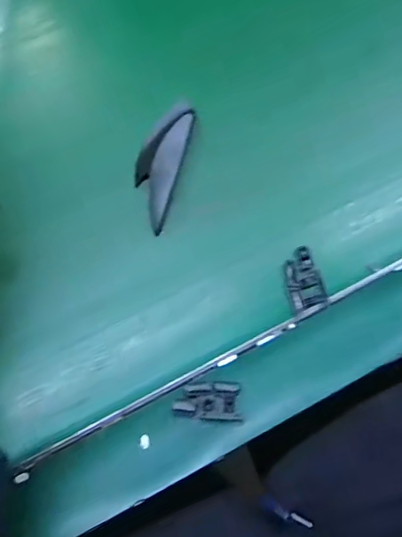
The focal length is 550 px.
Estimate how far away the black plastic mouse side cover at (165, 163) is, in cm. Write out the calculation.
Endpoints: (192, 107), (153, 233)
Physical span: about 9.2 cm
Apparent span = sqrt((192 - 153)^2 + (233 - 107)^2) = 132 px
Distance from the camera = focal length * physical span / apparent span = 550 * 9.2 / 132 = 38.3 cm
